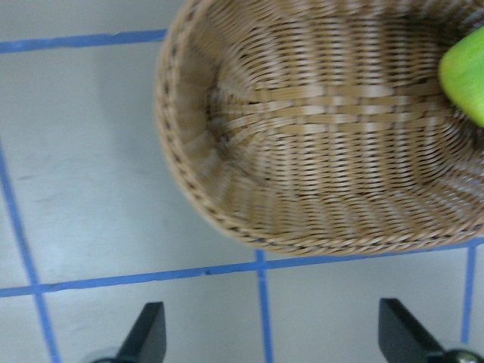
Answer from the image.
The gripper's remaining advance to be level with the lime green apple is 0.139 metres.
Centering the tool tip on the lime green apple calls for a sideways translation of 0.164 metres to the right.
